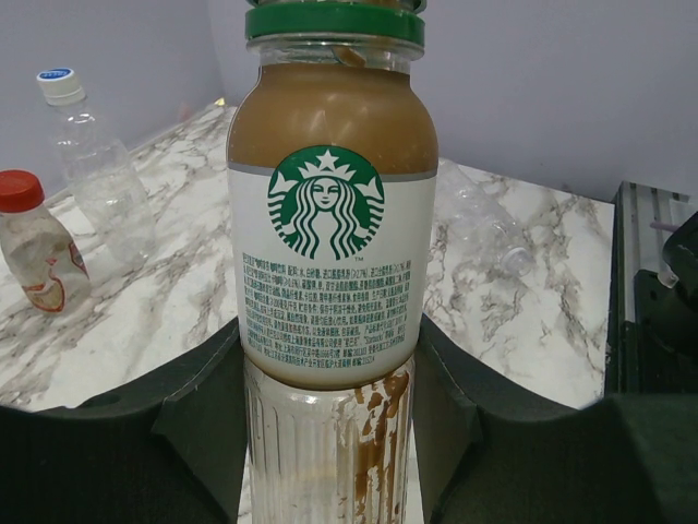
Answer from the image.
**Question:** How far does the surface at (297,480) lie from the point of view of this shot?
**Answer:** 116 mm

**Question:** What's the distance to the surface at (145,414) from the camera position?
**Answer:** 65 mm

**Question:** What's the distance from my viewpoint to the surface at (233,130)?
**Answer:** 96 mm

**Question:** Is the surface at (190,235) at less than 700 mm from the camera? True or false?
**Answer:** True

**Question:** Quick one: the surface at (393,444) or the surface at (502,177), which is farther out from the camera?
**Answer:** The surface at (502,177)

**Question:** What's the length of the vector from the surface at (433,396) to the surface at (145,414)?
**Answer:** 63 mm

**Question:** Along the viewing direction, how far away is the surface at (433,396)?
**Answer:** 101 mm

